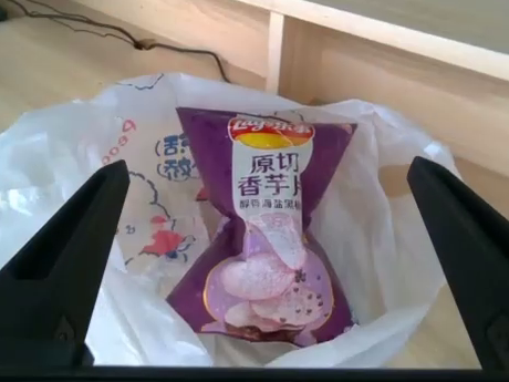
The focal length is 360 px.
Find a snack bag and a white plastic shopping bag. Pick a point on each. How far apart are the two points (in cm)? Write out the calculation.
Snack bag: pixel (257, 292), depth ≈ 22.1 cm
White plastic shopping bag: pixel (66, 137), depth ≈ 23.6 cm
Offset in the image plane ≈ 15.7 cm
Depth offset = 23.6 − 22.1 = 1.5 cm
Straight-line distance = √(offset in the image plane² + depth offset²) = √(15.7² + 1.5²) = 15.8 cm
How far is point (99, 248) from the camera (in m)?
0.095
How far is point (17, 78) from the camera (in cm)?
58.0
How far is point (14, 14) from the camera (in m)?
0.757
